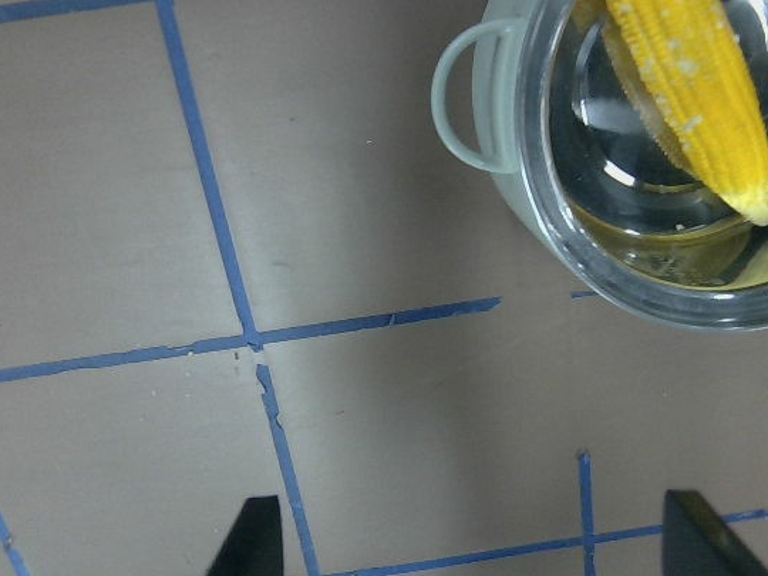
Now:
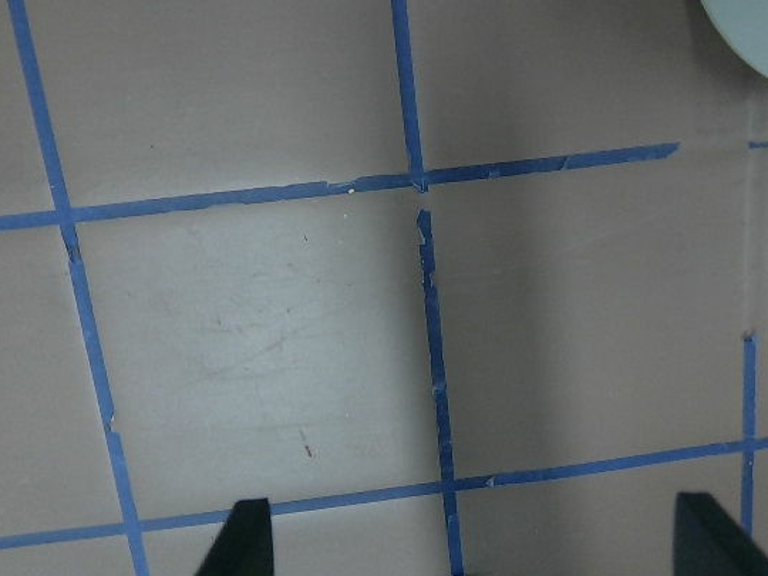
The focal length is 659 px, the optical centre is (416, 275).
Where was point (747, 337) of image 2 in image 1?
[581, 456]
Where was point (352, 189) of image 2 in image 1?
[190, 352]
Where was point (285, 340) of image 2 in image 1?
[150, 475]
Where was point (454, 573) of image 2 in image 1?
out of view
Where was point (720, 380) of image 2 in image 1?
[558, 490]
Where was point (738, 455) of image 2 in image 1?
[581, 548]
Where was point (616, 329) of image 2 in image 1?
[455, 454]
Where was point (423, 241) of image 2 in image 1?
[263, 390]
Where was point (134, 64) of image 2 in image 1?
out of view
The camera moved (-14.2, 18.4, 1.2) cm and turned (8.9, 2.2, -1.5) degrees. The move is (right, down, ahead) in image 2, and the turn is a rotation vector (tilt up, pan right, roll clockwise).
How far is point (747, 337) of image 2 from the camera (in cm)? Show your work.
Same point in image 1: (581, 456)
Lens distortion: small
Corrected for the turn = (581, 456) rotated by (-8.9, -2.2, 1.5) degrees = (557, 574)
Shift in y = 574 - 337 = 237 px
Pixels from centre = 574 - 275 = 299 px
Depth = (focal length × move down - pixels from centre × move ahead) / shift = (659 × 18.4 - 299 × 1.2) / 237 = (12125.6 - 358.8) / 237 = 11766.8 / 237 = 49.6 cm
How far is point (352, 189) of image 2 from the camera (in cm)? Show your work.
Same point in image 1: (190, 352)
Lens distortion: small
Corrected for the turn = (190, 352) rotated by (-8.9, -2.2, 1.5) degrees = (150, 454)
Shift in y = 454 - 189 = 265 px
Pixels from centre = 454 - 275 = 179 px
Depth = (focal length × move down - pixels from centre × move ahead) / shift = (659 × 18.4 - 179 × 1.2) / 265 = (12125.6 - 214.8) / 265 = 11910.8 / 265 = 44.9 cm
